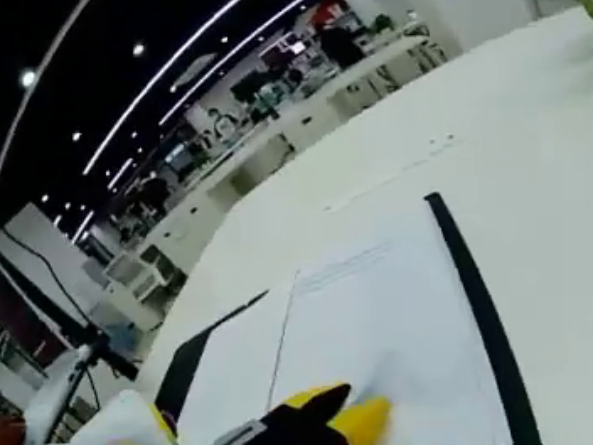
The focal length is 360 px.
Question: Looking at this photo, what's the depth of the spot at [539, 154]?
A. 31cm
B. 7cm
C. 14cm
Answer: A

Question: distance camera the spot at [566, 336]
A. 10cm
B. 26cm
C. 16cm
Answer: C

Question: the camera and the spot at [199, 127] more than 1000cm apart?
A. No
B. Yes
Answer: A

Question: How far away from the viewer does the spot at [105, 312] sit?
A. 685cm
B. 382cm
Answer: B

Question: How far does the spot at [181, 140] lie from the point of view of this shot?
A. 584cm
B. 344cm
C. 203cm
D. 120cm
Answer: A

